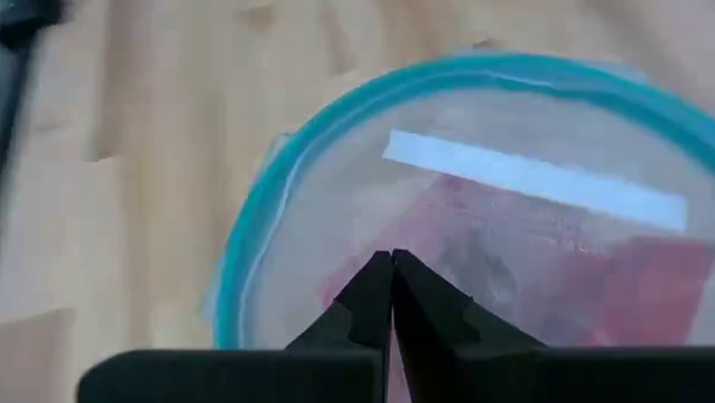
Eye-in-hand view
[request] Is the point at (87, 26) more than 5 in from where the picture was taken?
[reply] yes
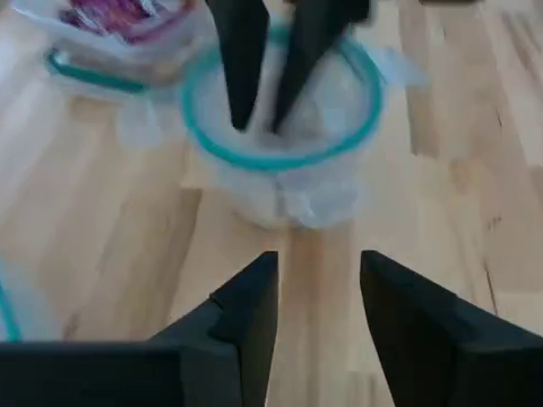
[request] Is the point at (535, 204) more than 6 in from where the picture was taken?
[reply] yes
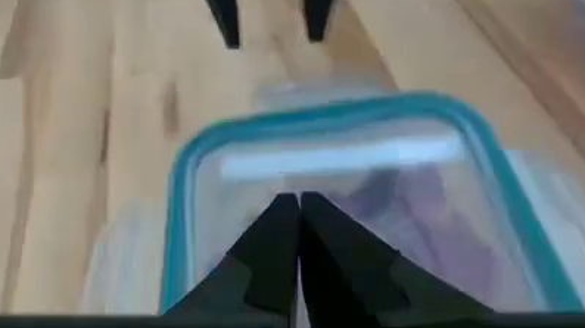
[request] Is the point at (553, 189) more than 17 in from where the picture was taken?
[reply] no
